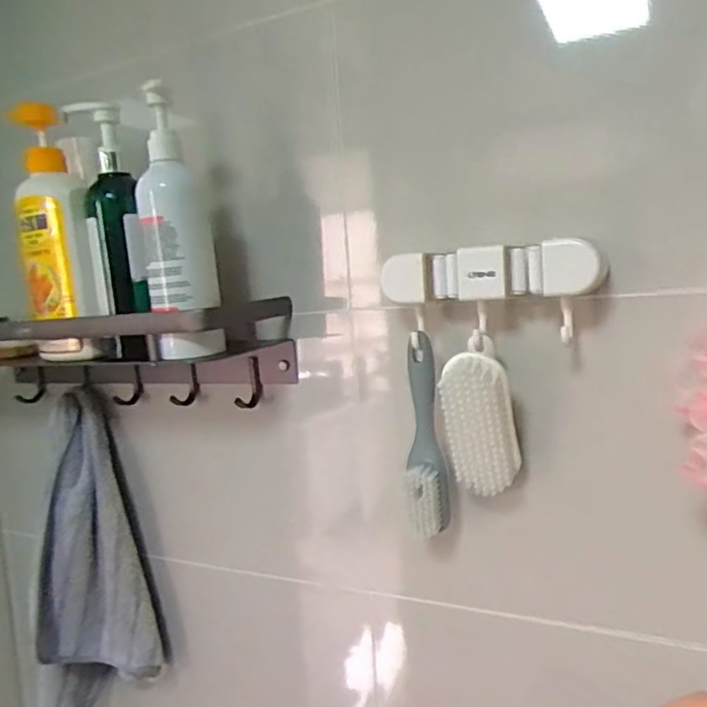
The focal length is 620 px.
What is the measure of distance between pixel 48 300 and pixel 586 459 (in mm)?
542

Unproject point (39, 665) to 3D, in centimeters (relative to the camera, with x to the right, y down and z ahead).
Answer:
(-36.8, 36.6, 73.2)

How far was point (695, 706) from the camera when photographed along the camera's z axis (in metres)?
0.254

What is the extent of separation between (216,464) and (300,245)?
0.301m

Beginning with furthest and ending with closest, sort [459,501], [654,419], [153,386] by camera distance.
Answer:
[153,386] → [459,501] → [654,419]

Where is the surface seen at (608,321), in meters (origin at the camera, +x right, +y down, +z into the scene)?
(0.215, -0.027, 0.525)

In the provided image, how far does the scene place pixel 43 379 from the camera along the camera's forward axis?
795 mm

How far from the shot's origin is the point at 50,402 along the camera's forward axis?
0.829 m

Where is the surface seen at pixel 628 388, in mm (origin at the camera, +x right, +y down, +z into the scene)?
(238, 30, 540)

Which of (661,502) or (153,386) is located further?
(153,386)

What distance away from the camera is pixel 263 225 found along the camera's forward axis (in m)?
0.654

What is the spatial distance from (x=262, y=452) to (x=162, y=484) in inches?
5.19

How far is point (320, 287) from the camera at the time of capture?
0.680m

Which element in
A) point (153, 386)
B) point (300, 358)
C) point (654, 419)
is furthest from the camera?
point (153, 386)

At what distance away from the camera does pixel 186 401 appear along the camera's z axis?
2.378ft

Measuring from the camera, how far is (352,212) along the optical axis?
0.675 m

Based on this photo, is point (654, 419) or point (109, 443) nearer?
point (654, 419)

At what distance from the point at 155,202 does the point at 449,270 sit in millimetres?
266

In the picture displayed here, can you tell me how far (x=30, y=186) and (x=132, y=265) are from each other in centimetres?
14.4

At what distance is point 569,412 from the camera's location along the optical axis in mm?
560

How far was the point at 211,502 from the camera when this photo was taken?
2.624ft

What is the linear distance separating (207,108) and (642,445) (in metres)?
0.518

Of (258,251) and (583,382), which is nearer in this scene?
(583,382)
